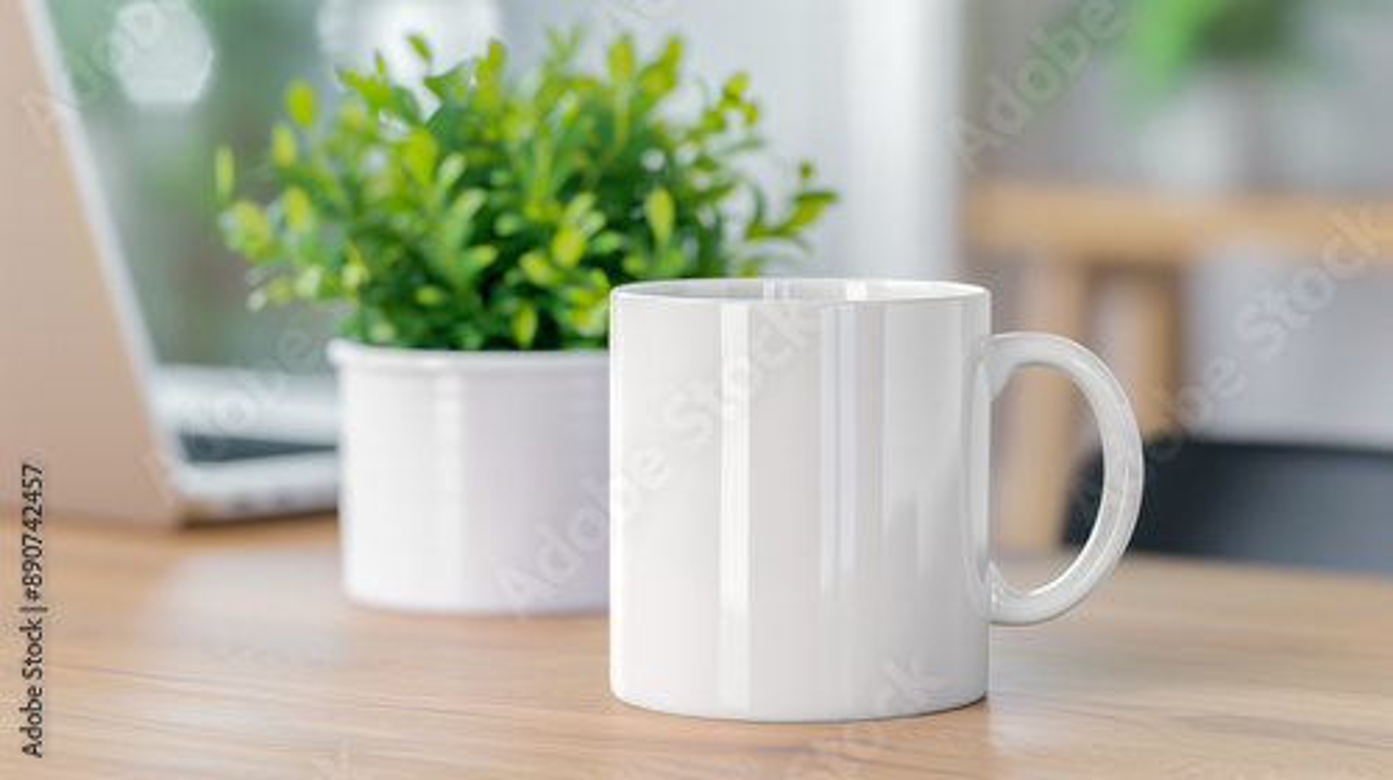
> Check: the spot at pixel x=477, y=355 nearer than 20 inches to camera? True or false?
false
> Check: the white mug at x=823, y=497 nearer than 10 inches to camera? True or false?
false
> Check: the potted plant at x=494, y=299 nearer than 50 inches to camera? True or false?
true
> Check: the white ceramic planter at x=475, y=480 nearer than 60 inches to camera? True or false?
true
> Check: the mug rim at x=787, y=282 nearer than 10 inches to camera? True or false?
false
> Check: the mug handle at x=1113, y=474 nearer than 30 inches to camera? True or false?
true
